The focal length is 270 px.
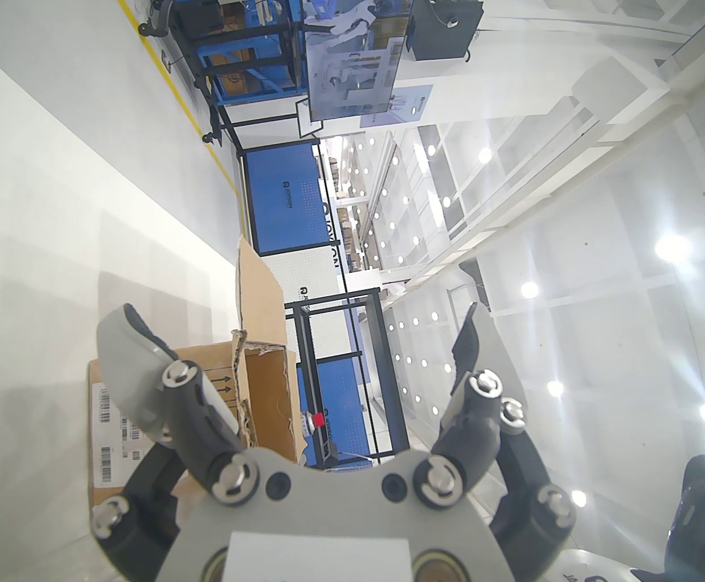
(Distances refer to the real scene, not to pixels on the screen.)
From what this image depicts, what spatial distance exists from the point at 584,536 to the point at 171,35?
6.618 metres

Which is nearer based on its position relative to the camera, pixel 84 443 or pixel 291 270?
pixel 84 443

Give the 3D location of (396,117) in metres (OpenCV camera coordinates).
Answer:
(0.582, -2.310, 3.622)

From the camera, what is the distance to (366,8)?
6.263 feet

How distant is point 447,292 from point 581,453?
3167 mm

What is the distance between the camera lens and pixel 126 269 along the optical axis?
0.332m

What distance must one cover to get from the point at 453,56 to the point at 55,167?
14.115 ft

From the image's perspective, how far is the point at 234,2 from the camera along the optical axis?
2.125 metres

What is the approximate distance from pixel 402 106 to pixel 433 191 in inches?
68.31

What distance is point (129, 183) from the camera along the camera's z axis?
1.182ft

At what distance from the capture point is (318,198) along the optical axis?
3.633 metres

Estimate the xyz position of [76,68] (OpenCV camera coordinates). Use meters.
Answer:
(-1.159, -0.941, 0.963)

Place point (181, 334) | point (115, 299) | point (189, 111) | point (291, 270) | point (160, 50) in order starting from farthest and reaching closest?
point (291, 270) → point (189, 111) → point (160, 50) → point (181, 334) → point (115, 299)

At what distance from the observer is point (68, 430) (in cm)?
21.8

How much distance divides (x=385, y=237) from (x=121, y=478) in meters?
5.894

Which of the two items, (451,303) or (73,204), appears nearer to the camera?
(73,204)

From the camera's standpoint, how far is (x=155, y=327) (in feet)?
1.228

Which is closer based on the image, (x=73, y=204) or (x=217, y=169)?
(x=73, y=204)

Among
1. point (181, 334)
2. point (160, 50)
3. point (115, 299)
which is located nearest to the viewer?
point (115, 299)

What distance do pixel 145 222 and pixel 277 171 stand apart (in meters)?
3.670

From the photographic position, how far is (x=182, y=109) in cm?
203.2

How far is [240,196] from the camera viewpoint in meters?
3.379

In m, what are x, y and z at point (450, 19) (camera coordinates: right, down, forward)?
(1.052, -2.889, 2.775)
